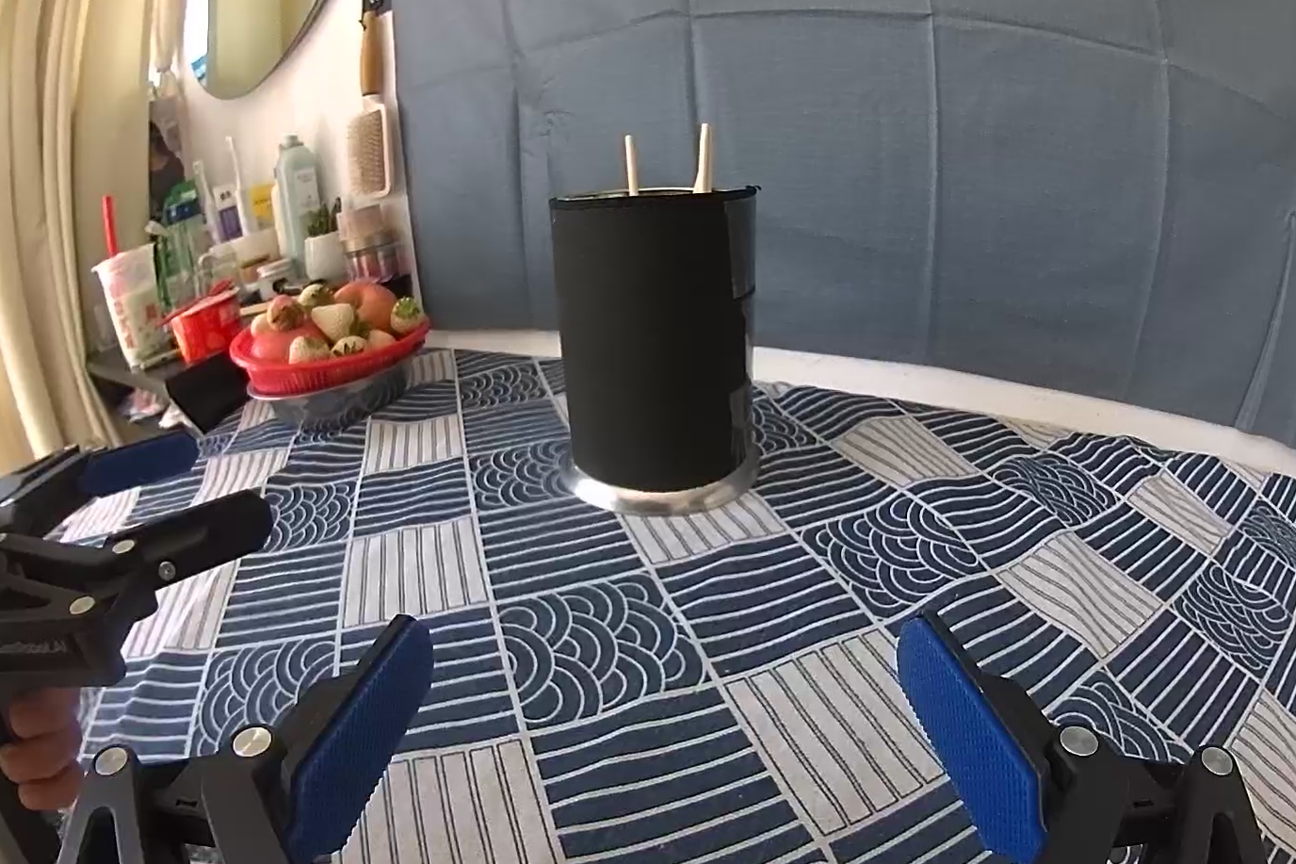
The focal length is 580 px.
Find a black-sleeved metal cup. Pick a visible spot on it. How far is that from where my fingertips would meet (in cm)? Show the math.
Where the fingertips would meet: at (662, 616), depth ≈ 12.9 cm
Black-sleeved metal cup: at (656, 269), depth ≈ 24.8 cm
Forward = object depth − fingertip depth = 24.8 − 12.9 = 11.9 cm
Right of the fingertips ≈ -0.1 cm
Down from the fingertips ≈ -11.9 cm
Straight-line distance = √(forward² + right² + down²) = √(11.9² + (-0.1)² + (-11.9)²) = 16.8 cm
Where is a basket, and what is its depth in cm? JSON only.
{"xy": [269, 376], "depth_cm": 36.2}
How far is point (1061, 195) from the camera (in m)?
0.339
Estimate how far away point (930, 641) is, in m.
0.097
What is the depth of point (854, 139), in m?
0.394
